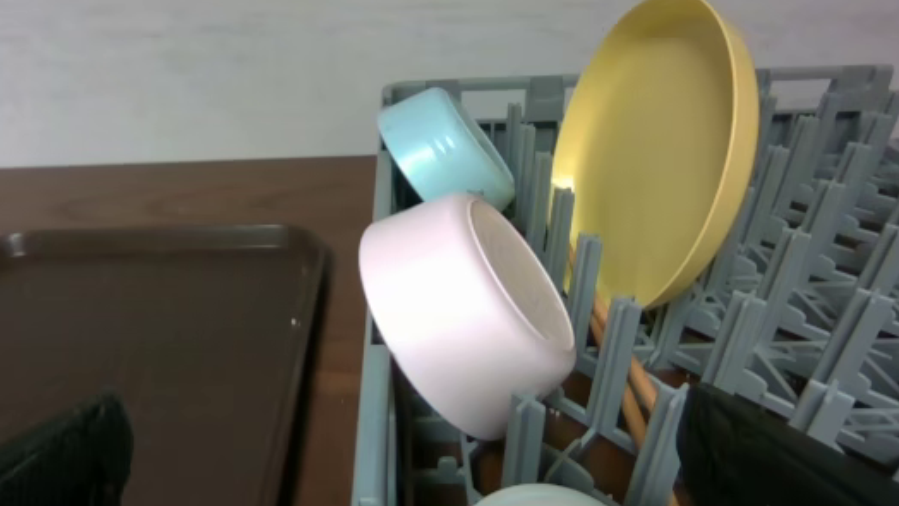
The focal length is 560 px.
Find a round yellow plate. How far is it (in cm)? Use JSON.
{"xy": [656, 151], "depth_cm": 33.0}
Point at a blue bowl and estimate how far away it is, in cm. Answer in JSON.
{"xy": [441, 150], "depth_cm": 36.5}
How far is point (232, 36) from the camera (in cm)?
56.1
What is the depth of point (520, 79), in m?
0.51
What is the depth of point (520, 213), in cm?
45.0
